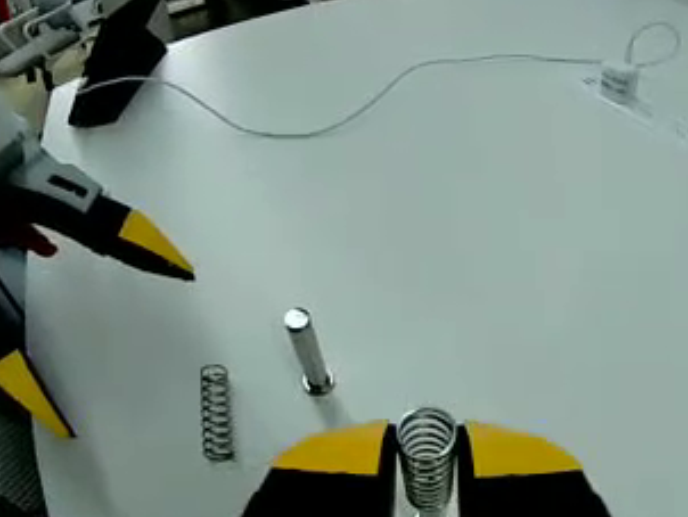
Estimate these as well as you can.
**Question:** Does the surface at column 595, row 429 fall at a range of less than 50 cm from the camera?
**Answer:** yes

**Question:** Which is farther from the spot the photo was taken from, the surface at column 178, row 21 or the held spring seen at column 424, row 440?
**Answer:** the surface at column 178, row 21

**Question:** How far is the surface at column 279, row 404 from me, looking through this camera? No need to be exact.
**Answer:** 25 cm

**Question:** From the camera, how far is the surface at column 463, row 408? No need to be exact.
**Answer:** 23 cm

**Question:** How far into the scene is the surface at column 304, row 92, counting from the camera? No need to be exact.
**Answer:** 49 cm

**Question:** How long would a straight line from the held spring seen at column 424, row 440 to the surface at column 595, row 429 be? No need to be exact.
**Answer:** 14 cm

